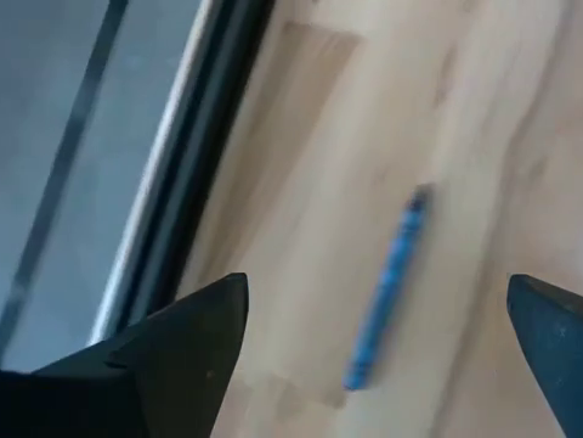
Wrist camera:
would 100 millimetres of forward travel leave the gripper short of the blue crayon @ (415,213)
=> No.
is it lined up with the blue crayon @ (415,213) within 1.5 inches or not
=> Yes.
